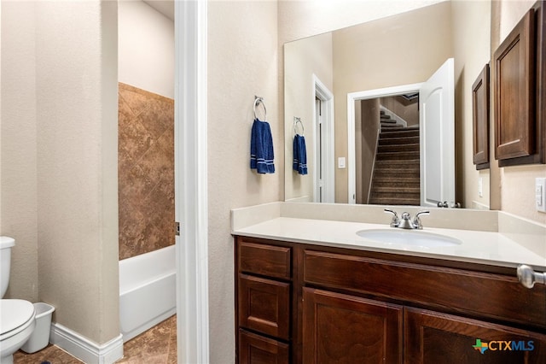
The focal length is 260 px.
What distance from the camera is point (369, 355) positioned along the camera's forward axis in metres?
1.10

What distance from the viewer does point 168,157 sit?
2.69 meters

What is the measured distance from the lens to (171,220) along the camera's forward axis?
2725 mm

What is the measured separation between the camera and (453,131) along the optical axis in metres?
1.46

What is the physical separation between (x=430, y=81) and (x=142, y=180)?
236 cm

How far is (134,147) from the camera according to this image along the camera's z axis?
2.36 meters

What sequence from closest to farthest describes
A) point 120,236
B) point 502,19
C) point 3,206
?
point 502,19
point 3,206
point 120,236

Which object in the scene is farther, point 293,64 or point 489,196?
point 293,64

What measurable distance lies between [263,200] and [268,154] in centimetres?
31

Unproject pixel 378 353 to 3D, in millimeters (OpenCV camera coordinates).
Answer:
(430, 699, 1081)

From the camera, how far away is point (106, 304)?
61.8 inches

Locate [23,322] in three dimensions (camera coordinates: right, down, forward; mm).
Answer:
(-1275, 717, 1353)

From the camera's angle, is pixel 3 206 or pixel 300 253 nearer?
pixel 300 253

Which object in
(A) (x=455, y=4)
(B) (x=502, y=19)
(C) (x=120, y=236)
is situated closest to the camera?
(B) (x=502, y=19)

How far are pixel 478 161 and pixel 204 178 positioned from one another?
139 centimetres

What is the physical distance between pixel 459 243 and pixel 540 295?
1.14ft

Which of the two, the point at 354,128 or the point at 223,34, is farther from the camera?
the point at 354,128

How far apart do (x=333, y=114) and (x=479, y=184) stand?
0.91m

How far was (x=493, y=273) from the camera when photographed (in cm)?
92

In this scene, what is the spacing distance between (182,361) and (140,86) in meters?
2.24

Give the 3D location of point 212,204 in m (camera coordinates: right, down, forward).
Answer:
(-0.30, 0.11, 1.29)

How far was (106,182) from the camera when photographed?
1.57 meters

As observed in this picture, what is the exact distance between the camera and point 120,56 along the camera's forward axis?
2.28m
